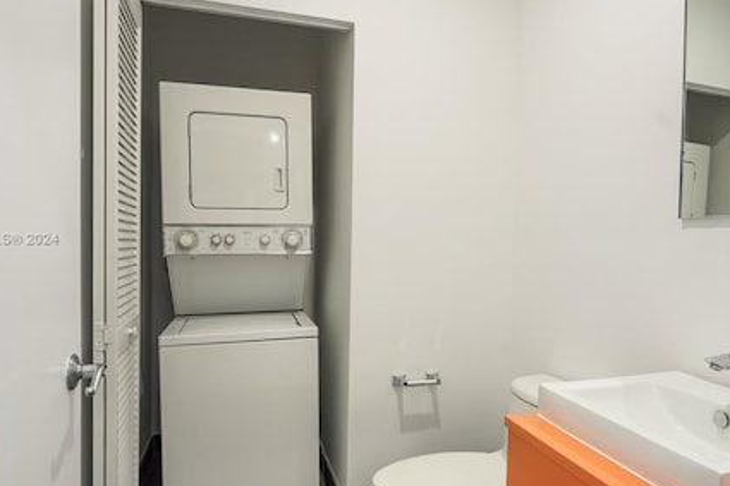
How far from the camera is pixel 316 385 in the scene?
2070mm

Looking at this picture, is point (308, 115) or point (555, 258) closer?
point (555, 258)

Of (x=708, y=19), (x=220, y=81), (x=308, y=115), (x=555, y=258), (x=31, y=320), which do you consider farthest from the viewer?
(x=220, y=81)

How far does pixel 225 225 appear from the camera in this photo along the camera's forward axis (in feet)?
7.05

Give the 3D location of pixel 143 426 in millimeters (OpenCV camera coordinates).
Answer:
(-1179, 985, 2598)

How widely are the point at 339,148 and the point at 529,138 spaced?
0.85m

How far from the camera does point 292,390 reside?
80.3 inches

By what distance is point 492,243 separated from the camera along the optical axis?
209 centimetres

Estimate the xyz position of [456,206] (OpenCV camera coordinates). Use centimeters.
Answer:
(40, -16, 204)

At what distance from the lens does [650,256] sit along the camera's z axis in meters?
1.40

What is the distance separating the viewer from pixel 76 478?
108 cm

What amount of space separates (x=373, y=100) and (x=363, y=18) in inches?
13.1

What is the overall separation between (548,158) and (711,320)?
2.86 ft

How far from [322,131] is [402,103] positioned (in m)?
0.79

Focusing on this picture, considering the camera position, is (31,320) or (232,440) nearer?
(31,320)

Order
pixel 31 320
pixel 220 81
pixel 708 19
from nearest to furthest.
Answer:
pixel 31 320 < pixel 708 19 < pixel 220 81

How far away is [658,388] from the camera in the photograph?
1.19 m

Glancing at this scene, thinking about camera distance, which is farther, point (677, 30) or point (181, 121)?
point (181, 121)

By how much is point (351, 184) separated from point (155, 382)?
5.75 ft

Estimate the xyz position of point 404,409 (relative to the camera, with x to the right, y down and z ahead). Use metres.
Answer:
(0.18, 0.72, 2.04)

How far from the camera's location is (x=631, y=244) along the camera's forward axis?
147cm

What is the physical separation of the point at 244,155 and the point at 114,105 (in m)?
0.77

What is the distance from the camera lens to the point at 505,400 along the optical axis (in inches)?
84.3
